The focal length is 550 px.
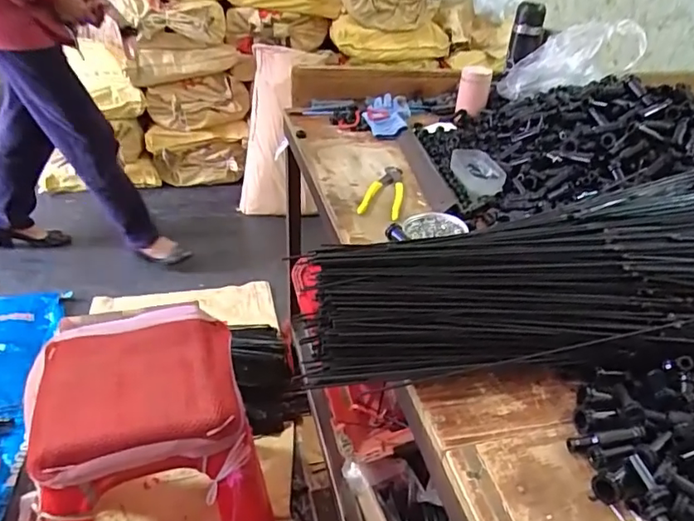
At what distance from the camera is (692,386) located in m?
0.477

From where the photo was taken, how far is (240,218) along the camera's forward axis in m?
2.110

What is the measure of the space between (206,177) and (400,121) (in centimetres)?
144.1

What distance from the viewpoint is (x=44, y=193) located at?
7.194ft

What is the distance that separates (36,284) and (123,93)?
78.0 cm

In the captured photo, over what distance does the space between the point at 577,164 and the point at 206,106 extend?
5.578 feet

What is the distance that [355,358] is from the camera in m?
0.515

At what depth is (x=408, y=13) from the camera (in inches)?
78.39

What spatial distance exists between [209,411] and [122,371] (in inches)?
7.03

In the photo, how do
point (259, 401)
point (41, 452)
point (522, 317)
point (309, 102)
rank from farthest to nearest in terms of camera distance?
point (259, 401) → point (309, 102) → point (41, 452) → point (522, 317)

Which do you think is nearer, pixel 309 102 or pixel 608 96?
pixel 608 96

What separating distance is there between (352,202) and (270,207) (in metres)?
1.290

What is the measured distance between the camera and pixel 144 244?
5.959 feet

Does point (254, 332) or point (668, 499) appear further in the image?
point (254, 332)

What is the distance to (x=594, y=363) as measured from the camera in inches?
20.64

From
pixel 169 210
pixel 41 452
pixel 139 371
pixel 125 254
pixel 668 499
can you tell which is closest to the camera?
pixel 668 499

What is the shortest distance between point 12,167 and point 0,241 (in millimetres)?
260

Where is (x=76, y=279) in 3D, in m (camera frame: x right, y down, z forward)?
(-0.850, 0.061, 1.773)

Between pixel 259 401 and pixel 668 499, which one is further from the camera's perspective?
pixel 259 401

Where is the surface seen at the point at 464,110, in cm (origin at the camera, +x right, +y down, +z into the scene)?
(24.3, -30.8, 111.3)

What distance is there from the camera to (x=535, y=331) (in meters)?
0.516

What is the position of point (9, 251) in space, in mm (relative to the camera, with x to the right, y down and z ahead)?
(-1106, -29, 1860)

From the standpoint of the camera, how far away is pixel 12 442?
4.202 ft
